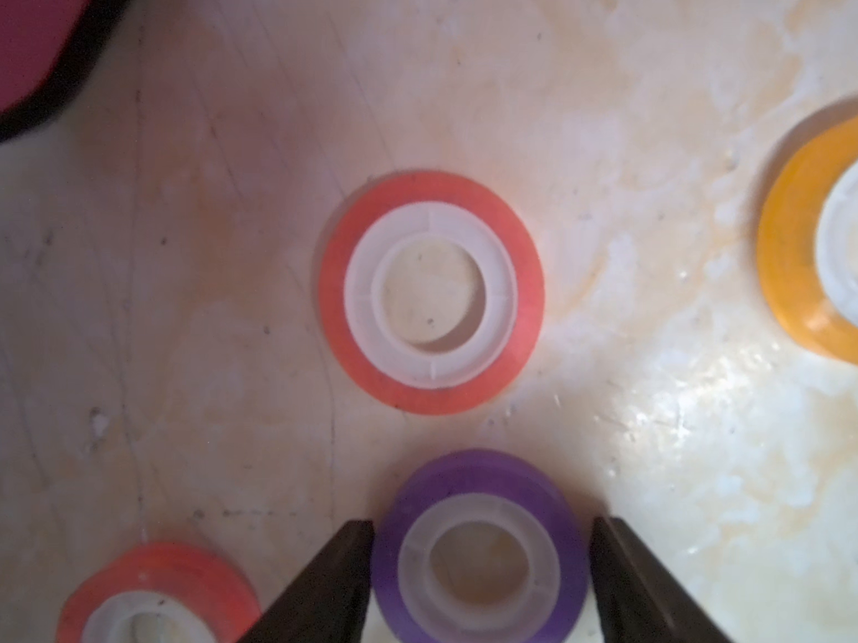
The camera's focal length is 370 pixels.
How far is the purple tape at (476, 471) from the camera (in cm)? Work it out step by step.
True size ≈ 5.2 cm
Edge pixels: (372, 556), (586, 556)
Size in pixels = 586 - 372 = 214 px
Depth = focal length · true size / size in pixels = 370 · 5.2 / 214 = 9.0 cm
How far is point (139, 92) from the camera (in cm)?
8.9
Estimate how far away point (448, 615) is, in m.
0.094
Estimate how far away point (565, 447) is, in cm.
9.4
